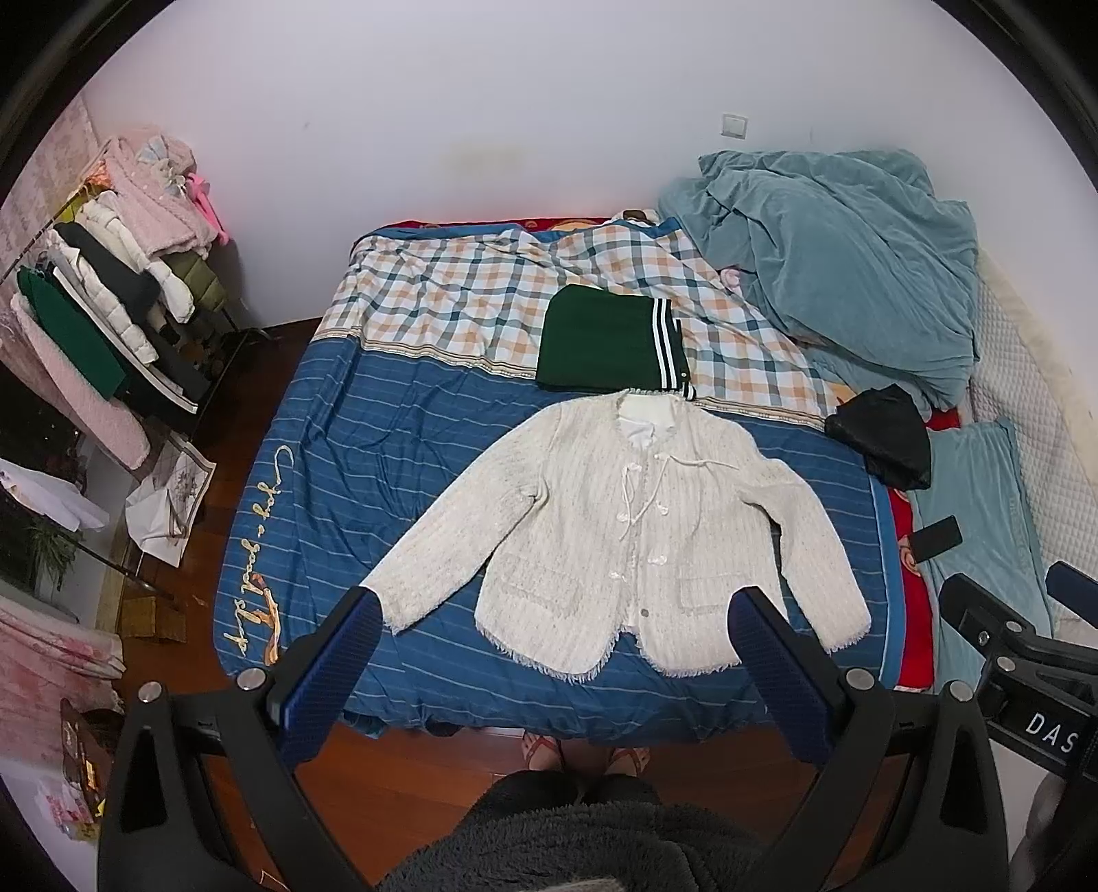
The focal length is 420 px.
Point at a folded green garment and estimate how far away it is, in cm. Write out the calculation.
Pixel: (604, 340)
Opposite edges: (541, 335), (683, 345)
Size in pixels = sqrt((683 - 541)^2 + (345 - 335)^2) = 142 px
True size: about 31.8 cm
Depth = focal length * true size / size in pixels = 420 * 31.8 / 142 = 94.1 cm
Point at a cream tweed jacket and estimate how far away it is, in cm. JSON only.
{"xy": [639, 536], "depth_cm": 72.1}
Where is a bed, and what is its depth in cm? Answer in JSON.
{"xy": [412, 426], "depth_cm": 84.5}
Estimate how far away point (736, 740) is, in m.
0.89
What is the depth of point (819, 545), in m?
0.68
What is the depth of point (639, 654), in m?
0.62
